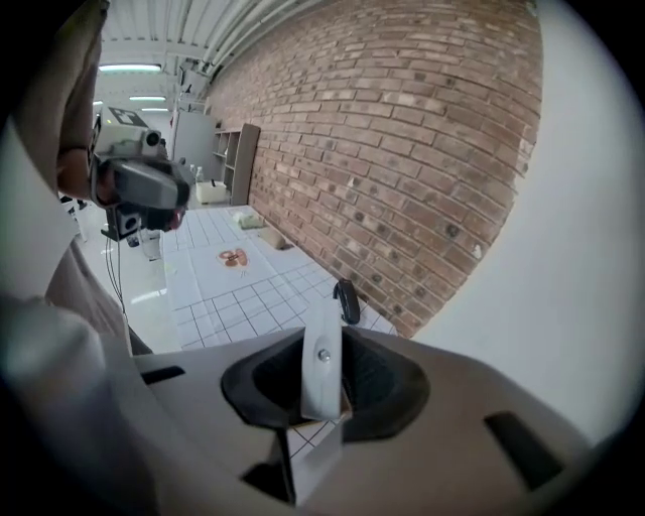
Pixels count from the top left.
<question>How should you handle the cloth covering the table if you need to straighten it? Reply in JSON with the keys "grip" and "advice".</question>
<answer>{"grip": "light pinch at the edge", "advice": "pull slowly so the things resting on it don't shift or fall"}</answer>
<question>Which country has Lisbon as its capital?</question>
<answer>Portugal</answer>
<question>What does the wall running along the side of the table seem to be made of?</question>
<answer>Reddish-brown brick</answer>
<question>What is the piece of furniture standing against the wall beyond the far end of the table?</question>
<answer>It is a shelving unit with open compartments.</answer>
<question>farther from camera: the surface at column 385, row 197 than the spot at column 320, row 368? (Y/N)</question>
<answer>Y</answer>
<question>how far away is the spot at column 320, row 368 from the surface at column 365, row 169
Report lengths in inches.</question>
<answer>24.2 inches</answer>
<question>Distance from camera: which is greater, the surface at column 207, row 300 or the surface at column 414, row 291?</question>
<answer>the surface at column 414, row 291</answer>
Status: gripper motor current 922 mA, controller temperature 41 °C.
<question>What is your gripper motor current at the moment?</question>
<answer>My gripper motor current is 922 mA.</answer>
